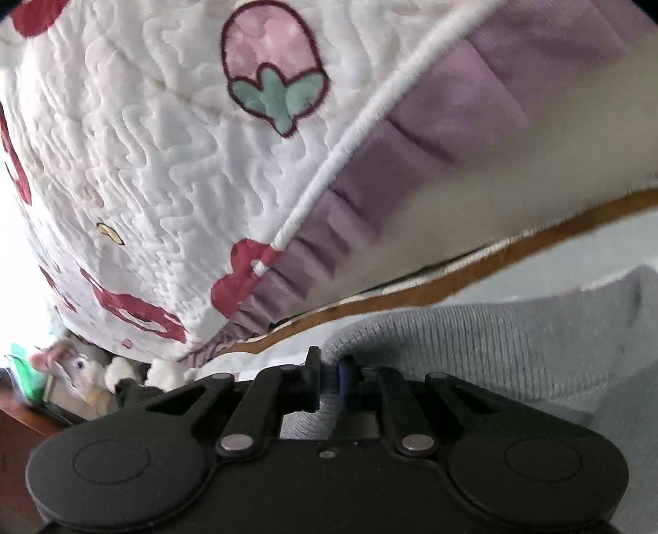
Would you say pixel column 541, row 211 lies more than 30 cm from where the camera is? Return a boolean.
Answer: false
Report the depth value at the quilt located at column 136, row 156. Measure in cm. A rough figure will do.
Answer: Looks like 18 cm.
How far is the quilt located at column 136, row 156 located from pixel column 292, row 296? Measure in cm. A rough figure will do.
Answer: About 20 cm.
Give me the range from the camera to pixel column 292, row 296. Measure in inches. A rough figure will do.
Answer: It's roughly 12 in from the lens.
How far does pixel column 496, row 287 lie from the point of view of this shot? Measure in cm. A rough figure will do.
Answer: 19 cm or so.
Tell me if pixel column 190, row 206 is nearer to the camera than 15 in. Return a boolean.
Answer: true
